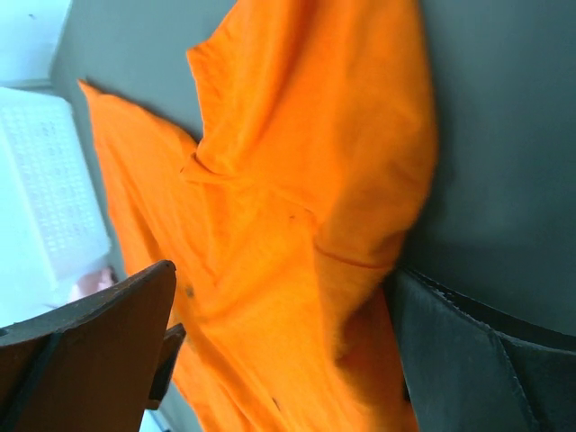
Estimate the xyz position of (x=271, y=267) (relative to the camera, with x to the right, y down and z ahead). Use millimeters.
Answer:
(-10, 30, 217)

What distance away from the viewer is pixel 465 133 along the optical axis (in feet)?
0.359

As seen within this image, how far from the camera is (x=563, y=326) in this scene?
4.05 inches

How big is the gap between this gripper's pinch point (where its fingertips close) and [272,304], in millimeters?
88

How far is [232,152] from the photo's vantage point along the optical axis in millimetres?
199

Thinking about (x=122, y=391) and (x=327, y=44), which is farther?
(x=327, y=44)

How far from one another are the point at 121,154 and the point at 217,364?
268 mm

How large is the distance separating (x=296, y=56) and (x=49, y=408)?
0.143 m

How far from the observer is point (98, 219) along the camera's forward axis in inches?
24.94

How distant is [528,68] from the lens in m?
0.092

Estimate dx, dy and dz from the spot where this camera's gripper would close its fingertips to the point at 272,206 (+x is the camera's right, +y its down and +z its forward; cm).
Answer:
(-0.5, -2.7, 5.0)

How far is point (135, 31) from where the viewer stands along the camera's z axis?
0.290 m

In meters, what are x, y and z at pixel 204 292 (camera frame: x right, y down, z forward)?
(-0.076, 0.068, 0.323)

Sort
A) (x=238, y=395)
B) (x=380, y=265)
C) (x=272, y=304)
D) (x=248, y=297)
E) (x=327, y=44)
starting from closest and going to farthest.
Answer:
(x=380, y=265) < (x=327, y=44) < (x=272, y=304) < (x=248, y=297) < (x=238, y=395)

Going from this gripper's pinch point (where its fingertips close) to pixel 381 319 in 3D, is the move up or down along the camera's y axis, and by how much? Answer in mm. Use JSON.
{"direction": "down", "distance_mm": 18}

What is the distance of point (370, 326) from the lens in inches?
5.19

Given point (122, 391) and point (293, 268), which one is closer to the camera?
point (122, 391)

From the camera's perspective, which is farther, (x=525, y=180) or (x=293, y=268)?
(x=293, y=268)

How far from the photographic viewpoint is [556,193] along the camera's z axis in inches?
3.75

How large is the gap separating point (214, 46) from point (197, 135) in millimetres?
75

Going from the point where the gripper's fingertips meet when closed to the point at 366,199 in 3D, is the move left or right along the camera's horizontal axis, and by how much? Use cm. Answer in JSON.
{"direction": "right", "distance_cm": 2.9}

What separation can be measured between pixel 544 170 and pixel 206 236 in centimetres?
23.1

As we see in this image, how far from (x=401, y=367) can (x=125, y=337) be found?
0.095 metres

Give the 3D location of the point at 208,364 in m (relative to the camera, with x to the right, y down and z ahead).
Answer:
(-0.079, 0.145, 0.350)

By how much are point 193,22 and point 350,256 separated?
0.183 m

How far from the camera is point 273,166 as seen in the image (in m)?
0.185

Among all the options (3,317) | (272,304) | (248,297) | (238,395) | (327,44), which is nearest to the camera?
(327,44)
